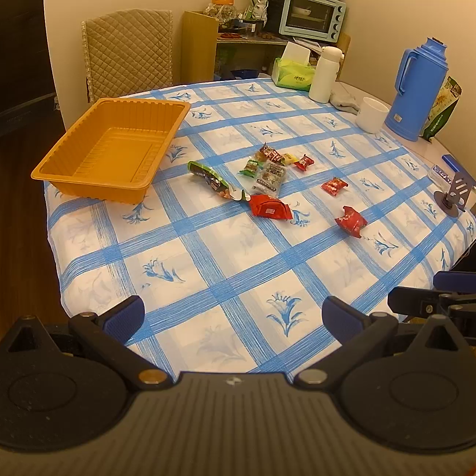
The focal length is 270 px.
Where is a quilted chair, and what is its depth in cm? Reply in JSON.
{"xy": [129, 51], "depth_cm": 100.5}
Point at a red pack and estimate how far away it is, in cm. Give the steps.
Position in the image: (270, 206)
Endpoints: (248, 203), (291, 210)
Apparent span = sqrt((291 - 248)^2 + (210 - 203)^2) = 44 px
Real span: about 6.8 cm
Distance = focal length * real span / apparent span = 270 * 6.8 / 44 = 41.7 cm
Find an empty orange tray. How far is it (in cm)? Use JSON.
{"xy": [114, 147], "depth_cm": 50.0}
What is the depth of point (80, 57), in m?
1.033
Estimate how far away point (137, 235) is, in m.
0.379
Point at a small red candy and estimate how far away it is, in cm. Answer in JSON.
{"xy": [334, 186], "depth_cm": 48.1}
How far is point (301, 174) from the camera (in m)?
0.510
